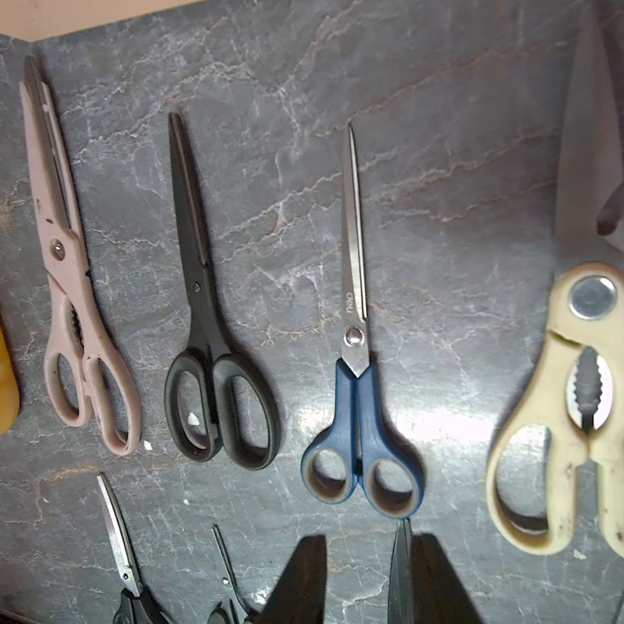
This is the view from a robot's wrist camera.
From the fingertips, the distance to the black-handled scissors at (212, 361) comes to 6 inches.
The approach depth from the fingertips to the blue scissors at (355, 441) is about 4 inches.
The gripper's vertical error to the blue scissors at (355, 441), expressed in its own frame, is 2 inches down.
